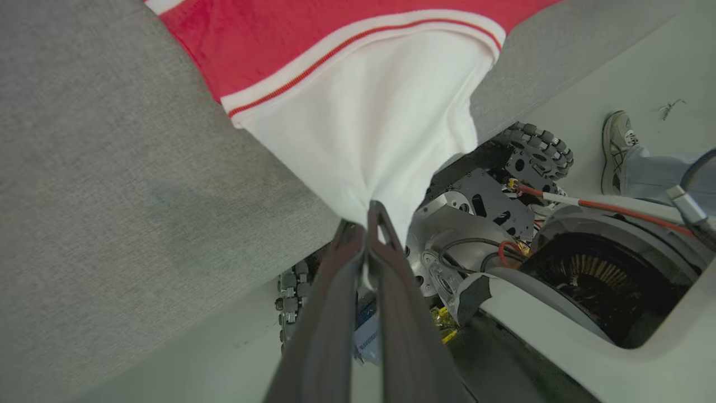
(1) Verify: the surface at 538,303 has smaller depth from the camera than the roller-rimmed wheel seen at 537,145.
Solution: yes
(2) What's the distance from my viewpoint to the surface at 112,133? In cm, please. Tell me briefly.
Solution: Depth: 15.2 cm.
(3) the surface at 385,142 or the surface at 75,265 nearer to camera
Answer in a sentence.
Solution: I'd say the surface at 385,142.
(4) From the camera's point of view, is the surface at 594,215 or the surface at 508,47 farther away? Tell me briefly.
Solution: The surface at 594,215, I'd say.
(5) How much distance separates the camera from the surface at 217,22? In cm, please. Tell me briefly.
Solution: 15.4 cm or so.
